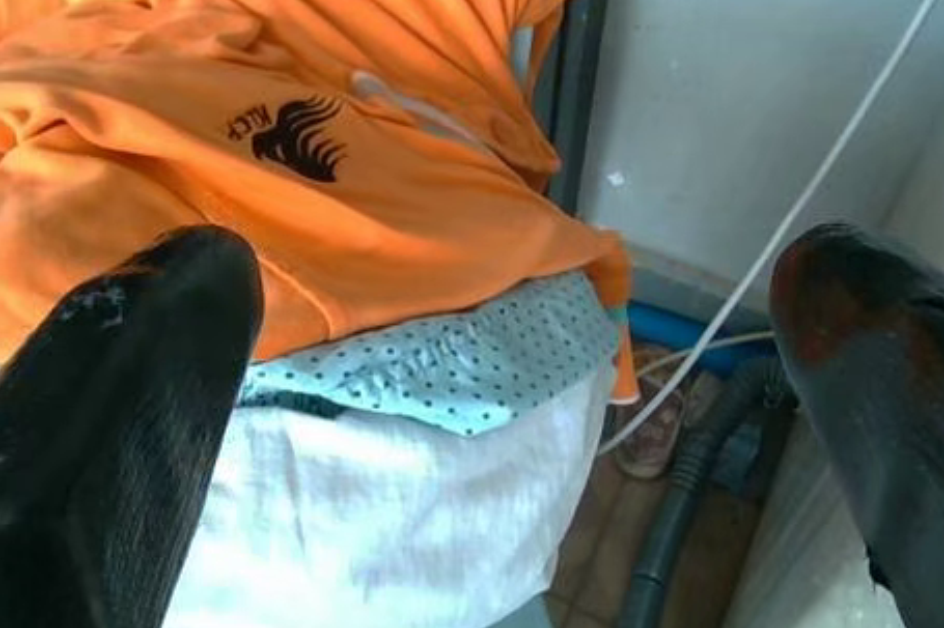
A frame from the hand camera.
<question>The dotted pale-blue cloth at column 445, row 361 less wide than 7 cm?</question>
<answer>yes</answer>
